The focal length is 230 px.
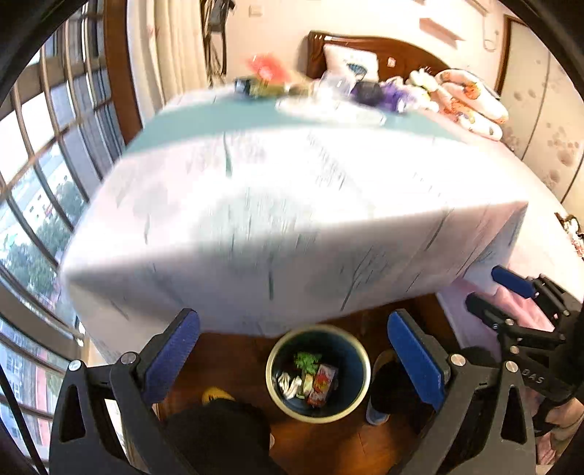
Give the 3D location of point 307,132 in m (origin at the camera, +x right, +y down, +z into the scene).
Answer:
(0.022, -0.142, 0.254)

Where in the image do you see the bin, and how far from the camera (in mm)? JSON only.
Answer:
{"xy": [318, 373], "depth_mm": 564}

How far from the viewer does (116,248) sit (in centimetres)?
12.9

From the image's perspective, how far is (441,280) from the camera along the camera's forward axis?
0.305m

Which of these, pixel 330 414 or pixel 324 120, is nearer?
pixel 324 120

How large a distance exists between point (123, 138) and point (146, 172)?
2.408 feet

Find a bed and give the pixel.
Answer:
(471, 99)

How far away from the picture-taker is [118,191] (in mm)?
176

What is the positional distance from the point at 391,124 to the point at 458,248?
0.234 metres

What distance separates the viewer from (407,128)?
0.318 metres

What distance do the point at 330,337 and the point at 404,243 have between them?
0.412m

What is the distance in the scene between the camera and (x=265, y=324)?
0.247m

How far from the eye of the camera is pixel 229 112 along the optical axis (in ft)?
1.047

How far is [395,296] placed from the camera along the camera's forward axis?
0.962 feet

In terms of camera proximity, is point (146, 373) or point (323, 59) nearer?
point (146, 373)

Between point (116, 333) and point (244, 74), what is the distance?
1571 mm

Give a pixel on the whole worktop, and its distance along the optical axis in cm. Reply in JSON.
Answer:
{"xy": [292, 205], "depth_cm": 16.0}

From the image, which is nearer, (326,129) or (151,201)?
(151,201)

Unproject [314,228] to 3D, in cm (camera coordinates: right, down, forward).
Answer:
(1.6, -1.3, 15.1)

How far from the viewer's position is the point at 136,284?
0.143 m
